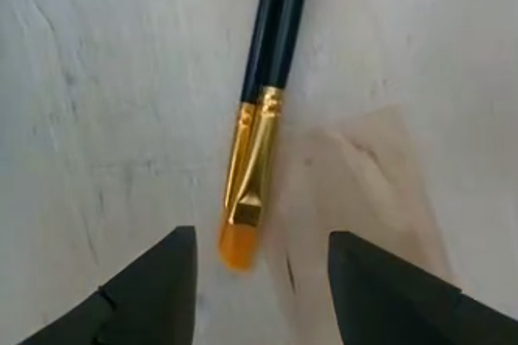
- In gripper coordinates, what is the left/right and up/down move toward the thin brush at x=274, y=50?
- It's 4 millimetres right and 39 millimetres up in the gripper's frame.
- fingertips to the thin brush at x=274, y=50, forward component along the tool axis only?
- Estimated 28 millimetres.
